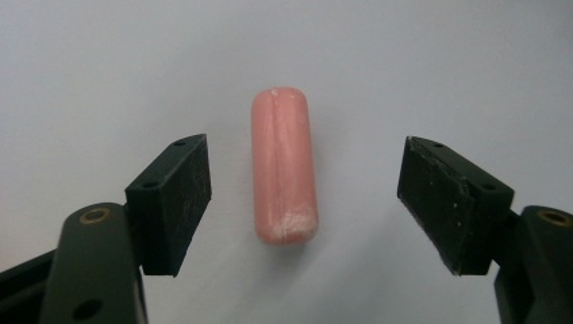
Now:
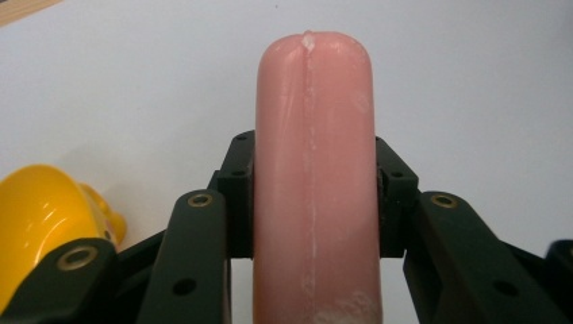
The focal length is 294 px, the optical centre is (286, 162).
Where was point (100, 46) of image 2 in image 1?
out of view
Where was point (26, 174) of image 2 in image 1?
out of view
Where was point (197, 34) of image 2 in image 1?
[47, 27]
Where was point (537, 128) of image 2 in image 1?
[464, 91]
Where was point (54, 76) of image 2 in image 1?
out of view
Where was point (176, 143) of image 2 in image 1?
[26, 173]
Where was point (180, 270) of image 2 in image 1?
on the gripper
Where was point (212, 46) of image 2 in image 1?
[67, 41]
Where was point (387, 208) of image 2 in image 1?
on the gripper
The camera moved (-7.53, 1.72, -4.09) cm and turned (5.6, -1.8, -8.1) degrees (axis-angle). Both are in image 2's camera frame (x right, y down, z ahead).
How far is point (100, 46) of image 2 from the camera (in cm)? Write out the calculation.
In image 1: out of view, so can't triangulate
Depth ~ 26.9 cm
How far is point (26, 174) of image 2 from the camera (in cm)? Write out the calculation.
In image 1: out of view, so can't triangulate
Depth ~ 16.5 cm
